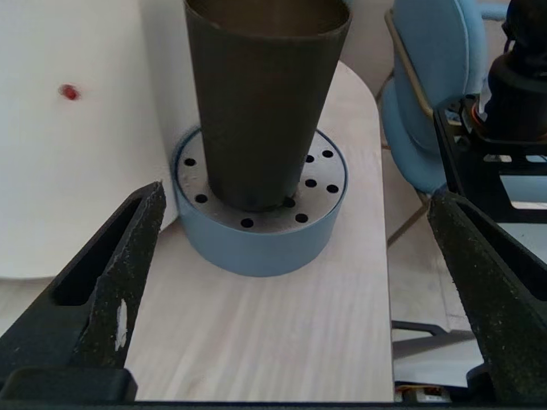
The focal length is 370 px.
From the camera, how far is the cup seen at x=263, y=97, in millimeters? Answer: 166 millimeters
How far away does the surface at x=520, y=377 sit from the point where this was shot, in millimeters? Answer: 79 millimeters
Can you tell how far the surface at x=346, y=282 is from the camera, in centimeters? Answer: 26.4 centimeters
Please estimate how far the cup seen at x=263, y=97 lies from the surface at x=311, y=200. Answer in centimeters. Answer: 9.5 centimeters
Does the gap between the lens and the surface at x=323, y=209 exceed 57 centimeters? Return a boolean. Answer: false
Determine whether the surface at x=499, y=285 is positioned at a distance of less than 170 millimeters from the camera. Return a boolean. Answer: true
